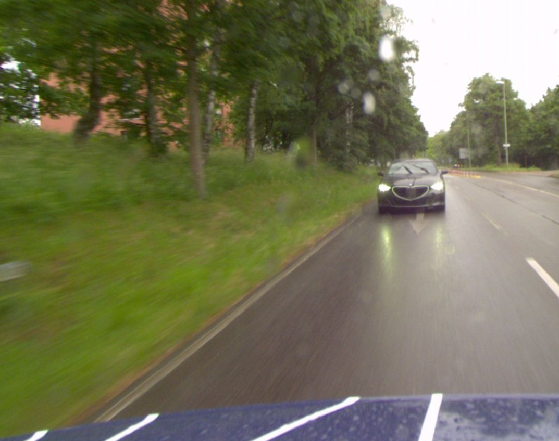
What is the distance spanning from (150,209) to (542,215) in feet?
29.7

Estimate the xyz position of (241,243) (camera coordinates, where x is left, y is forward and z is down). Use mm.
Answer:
(602, 10631, 448)

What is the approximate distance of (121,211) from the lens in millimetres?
9893

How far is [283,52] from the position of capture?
11865mm

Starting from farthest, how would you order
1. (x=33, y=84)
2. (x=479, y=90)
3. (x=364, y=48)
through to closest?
(x=479, y=90) → (x=33, y=84) → (x=364, y=48)

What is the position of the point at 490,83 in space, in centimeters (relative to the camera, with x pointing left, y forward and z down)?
(-2195, 4536, -1434)

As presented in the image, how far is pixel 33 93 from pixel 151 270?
28.1 meters

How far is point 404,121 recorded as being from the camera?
4652 centimetres

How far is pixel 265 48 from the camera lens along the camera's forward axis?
1097 cm

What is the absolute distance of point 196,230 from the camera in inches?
418

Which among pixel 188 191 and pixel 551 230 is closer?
pixel 551 230

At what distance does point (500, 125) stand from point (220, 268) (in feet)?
153

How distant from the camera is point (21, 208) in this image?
831 cm

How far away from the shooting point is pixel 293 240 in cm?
1035

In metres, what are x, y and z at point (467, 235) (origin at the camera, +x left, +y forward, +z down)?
(-3.82, 9.25, 0.38)

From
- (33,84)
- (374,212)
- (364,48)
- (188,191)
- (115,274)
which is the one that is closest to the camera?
(115,274)

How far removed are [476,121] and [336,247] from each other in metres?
45.9

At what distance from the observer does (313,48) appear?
39.1 ft

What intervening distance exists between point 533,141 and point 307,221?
55634mm

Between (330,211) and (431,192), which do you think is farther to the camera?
(330,211)

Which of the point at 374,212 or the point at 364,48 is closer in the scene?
the point at 374,212

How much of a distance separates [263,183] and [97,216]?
26.0ft

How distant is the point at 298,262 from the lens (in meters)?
8.18
